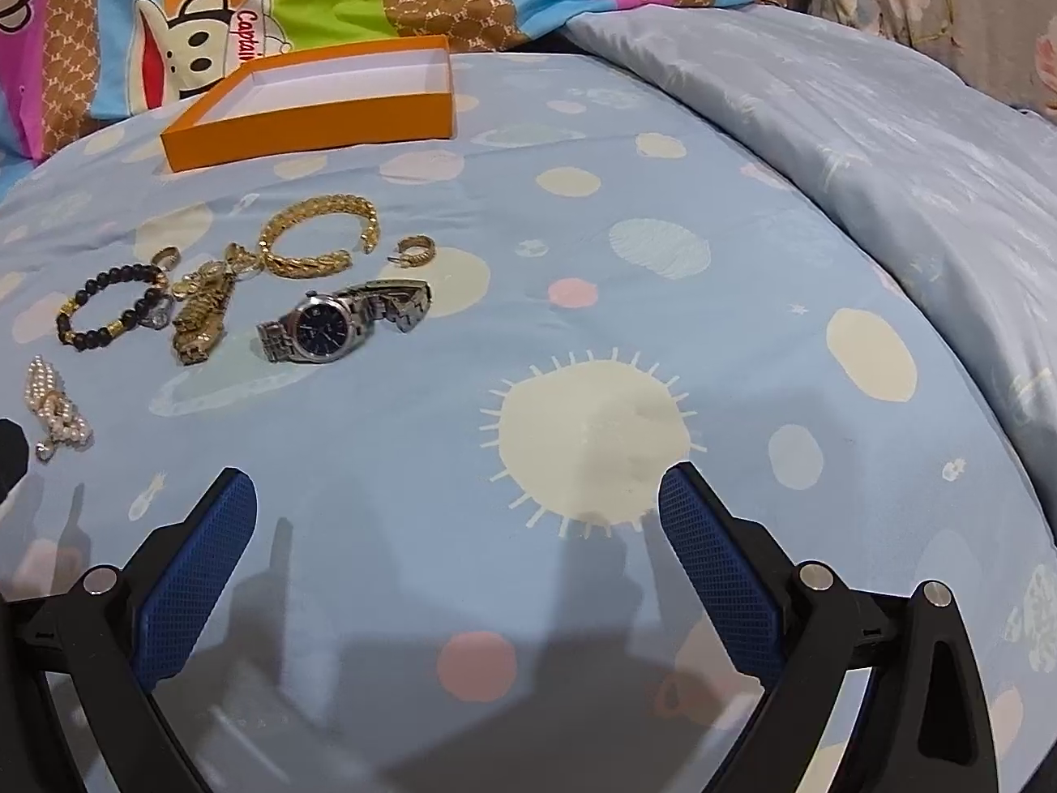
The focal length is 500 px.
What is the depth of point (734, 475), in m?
0.136
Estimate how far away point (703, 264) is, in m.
0.207
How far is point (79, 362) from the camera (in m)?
0.184
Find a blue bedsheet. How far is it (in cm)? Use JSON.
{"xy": [457, 632], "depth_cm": 11.2}
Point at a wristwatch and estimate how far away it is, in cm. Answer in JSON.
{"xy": [327, 325], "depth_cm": 17.5}
